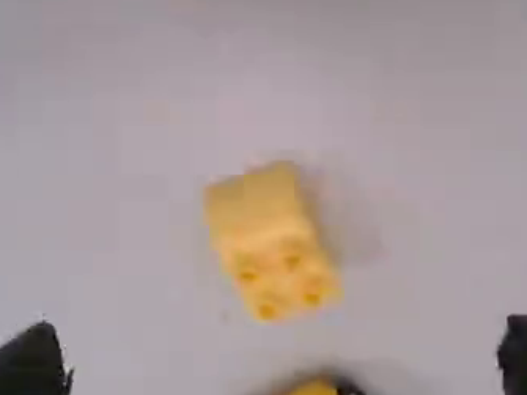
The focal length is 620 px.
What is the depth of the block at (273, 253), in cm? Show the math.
True span ≈ 5.1 cm
Edges: (242, 175), (298, 314)
Apparent span = √((298 - 242)² + (314 - 175)²) = 150 px
Depth = focal length × true span / apparent span = 620 × 5.1 / 150 = 21.1 cm
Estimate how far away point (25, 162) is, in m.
0.213
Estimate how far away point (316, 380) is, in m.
0.252
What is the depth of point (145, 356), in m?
0.250
